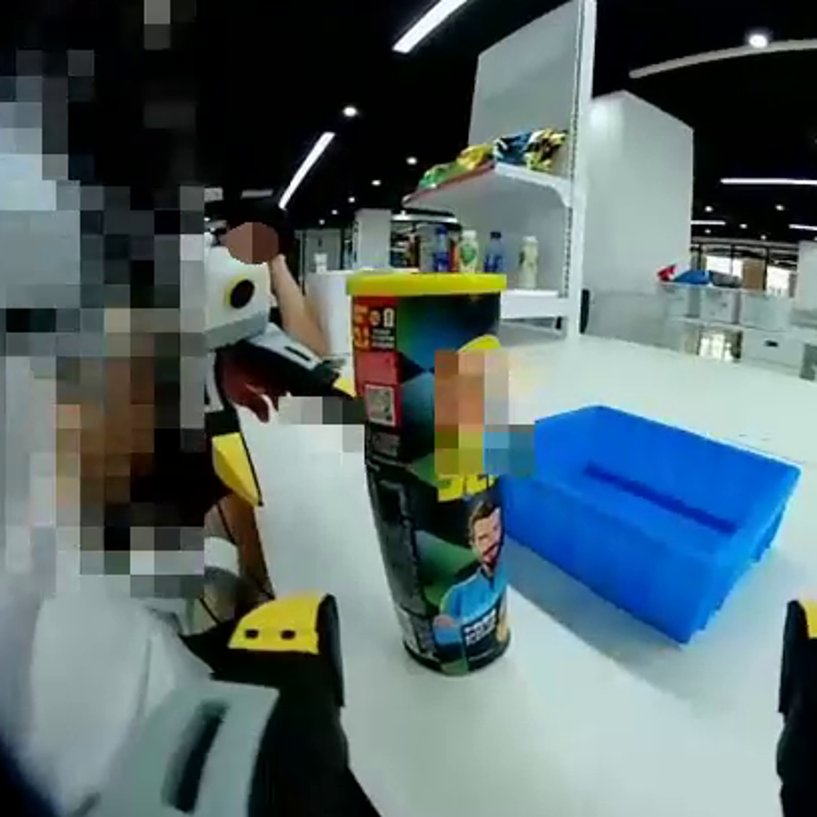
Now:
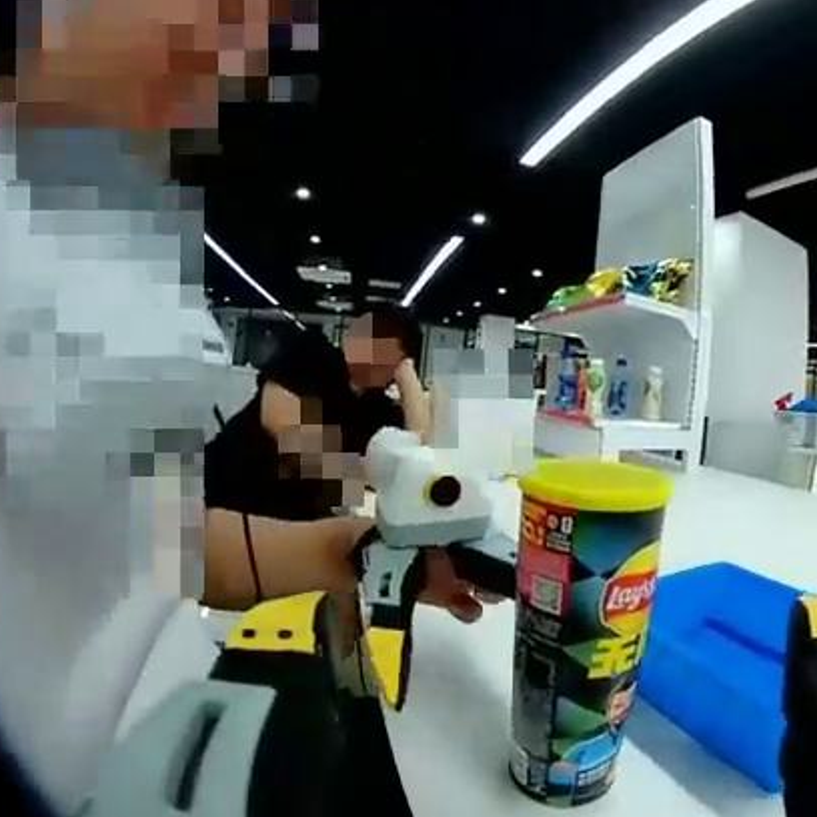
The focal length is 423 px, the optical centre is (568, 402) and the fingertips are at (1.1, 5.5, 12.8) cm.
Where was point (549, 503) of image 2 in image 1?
[369, 297]
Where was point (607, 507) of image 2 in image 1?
[428, 291]
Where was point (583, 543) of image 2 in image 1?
[407, 336]
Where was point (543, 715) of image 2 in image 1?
[406, 557]
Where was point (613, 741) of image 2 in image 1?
[491, 585]
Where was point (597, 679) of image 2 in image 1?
[450, 502]
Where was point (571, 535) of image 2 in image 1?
[394, 329]
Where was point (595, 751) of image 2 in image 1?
[473, 598]
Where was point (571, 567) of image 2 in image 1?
[398, 366]
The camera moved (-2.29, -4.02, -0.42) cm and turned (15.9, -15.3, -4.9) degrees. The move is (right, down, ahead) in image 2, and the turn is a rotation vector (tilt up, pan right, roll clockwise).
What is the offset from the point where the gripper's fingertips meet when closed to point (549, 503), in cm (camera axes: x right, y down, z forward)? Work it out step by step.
Match in image 1: (369, 297)
Lens distortion: too large to triangulate
Depth ≈ 16.2 cm
Right of the camera = (x - centre x) × depth / focal length = (549 - 568) × 16.2 / 423 = -0.7 cm
Down from the camera = (y - centre y) × depth / focal length = (503 - 402) × 16.2 / 423 = 3.9 cm
Offset = (right, down, depth) - fingertips = (-0.7, 3.9, 16.2) - (1.1, 5.5, 12.8) = (-1.8, -1.6, 3.4) cm
Is that point where the fingertips would close? no
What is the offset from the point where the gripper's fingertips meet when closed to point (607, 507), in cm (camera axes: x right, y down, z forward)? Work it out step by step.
Match in image 1: (428, 291)
Lens distortion: too large to triangulate
Depth ≈ 15.5 cm
Right of the camera = (x - centre x) × depth / focal length = (607 - 568) × 15.5 / 423 = 1.4 cm
Down from the camera = (y - centre y) × depth / focal length = (507 - 402) × 15.5 / 423 = 3.8 cm
Offset = (right, down, depth) - fingertips = (1.4, 3.8, 15.5) - (1.1, 5.5, 12.8) = (0.3, -1.7, 2.7) cm
Is that point where the fingertips would close? no
